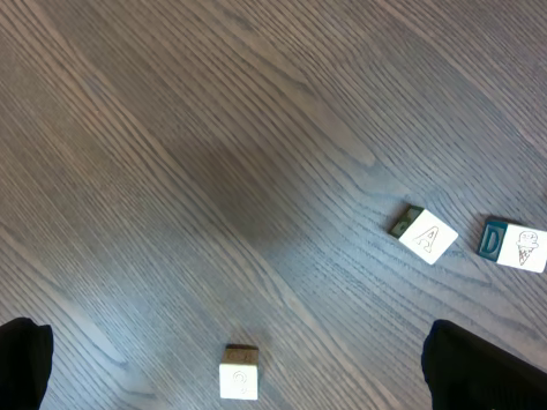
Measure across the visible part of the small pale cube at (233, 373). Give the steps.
Real size ~ 3.1 cm
Edge pixels: (219, 373), (257, 373)
Size in the image = 257 - 219 = 38 px
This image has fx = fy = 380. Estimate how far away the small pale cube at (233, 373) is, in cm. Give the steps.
Depth = focal length * real size / size in the image = 380 * 3.1 / 38 = 31.0 cm
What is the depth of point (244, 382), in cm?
30.4
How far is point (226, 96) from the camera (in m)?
0.315
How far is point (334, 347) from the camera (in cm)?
32.0
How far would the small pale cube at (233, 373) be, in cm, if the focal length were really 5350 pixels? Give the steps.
Depth = focal length * real size / size in the image = 5350 * 3.1 / 38 = 436.4 cm
